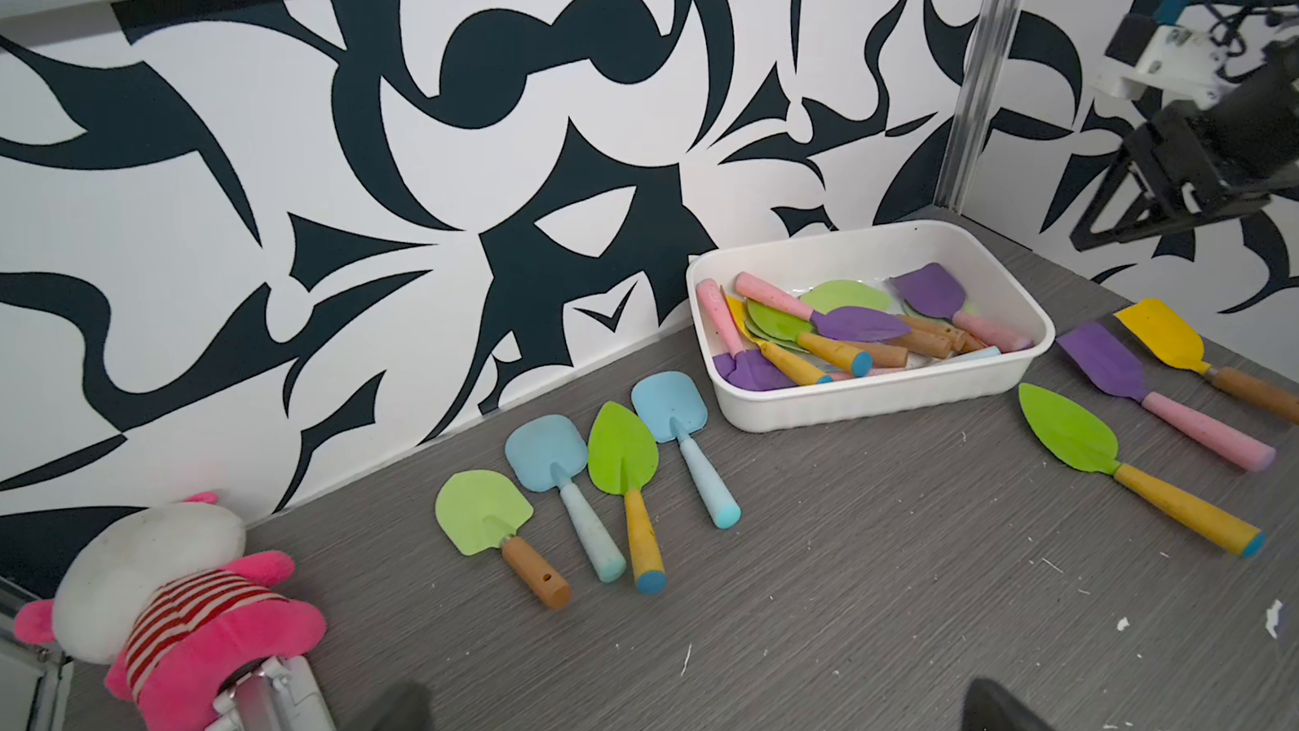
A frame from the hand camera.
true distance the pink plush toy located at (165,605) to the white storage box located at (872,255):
752 mm
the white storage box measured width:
355 mm
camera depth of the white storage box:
696 mm
